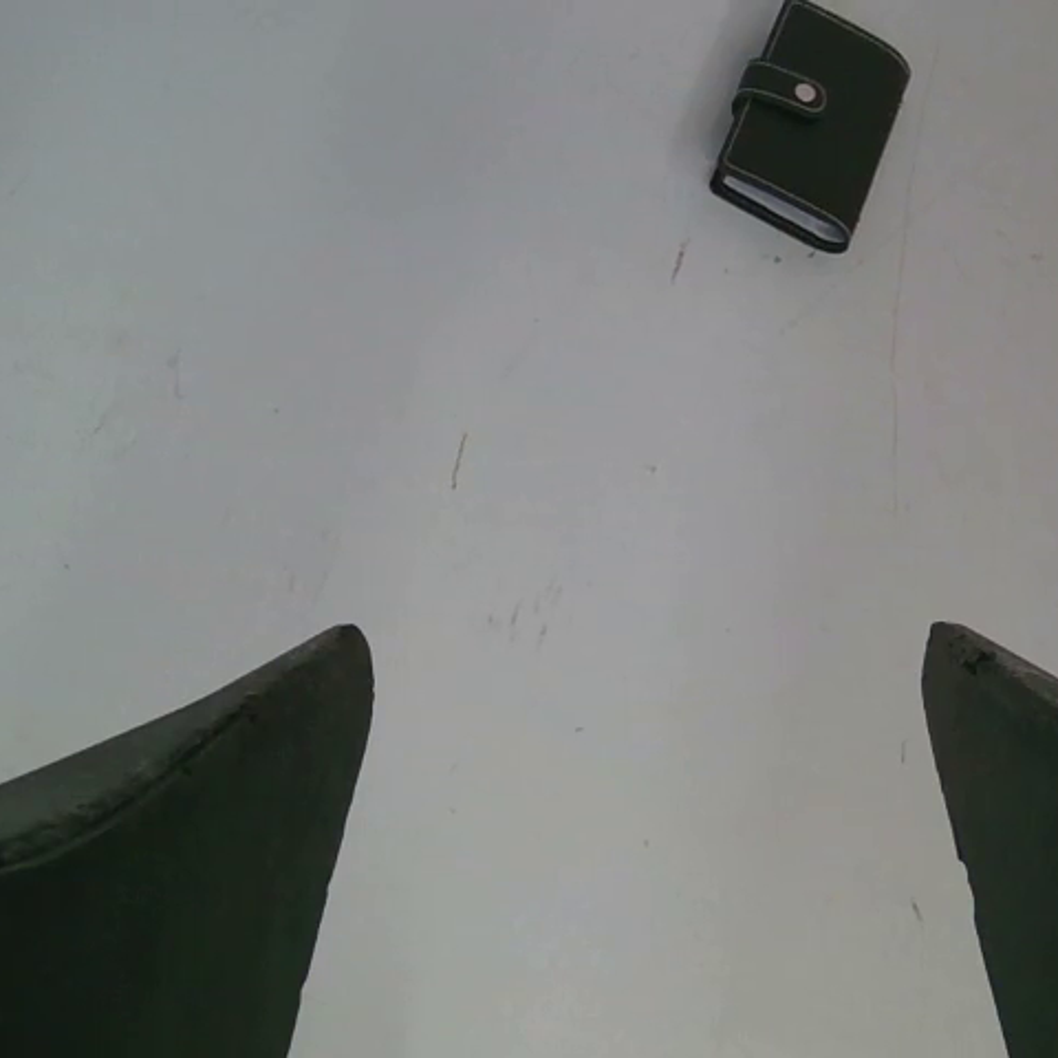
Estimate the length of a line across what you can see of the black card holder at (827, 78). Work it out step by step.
True size ≈ 7.6 cm
Edge pixels: (736, 97), (883, 151)
Apparent size = √((883 − 736)² + (151 − 97)²) = 157 px
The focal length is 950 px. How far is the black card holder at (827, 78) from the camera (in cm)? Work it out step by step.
Depth = focal length × true size / apparent size = 950 × 7.6 / 157 = 46.0 cm
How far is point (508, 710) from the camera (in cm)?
39.5
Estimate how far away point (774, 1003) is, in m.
0.407
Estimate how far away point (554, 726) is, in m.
0.399
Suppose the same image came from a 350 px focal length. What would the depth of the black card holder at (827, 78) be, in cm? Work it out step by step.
Depth = focal length × true size / apparent size = 350 × 7.6 / 157 = 16.9 cm
